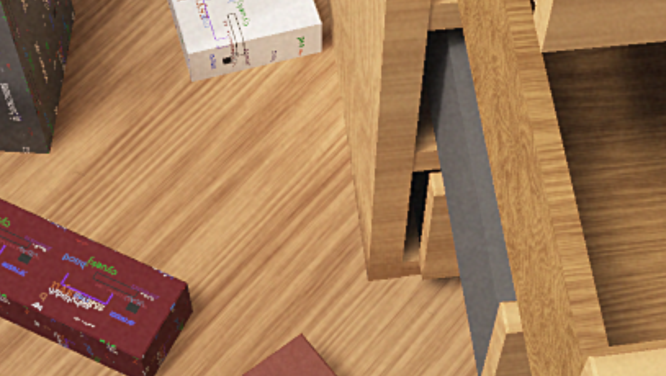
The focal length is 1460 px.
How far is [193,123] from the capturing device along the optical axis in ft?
2.634

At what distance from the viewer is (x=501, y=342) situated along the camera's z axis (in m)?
0.517

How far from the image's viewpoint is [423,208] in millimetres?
720

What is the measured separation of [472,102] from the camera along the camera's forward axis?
57.0 cm

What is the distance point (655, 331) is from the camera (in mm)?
481

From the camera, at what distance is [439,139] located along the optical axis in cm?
63.7
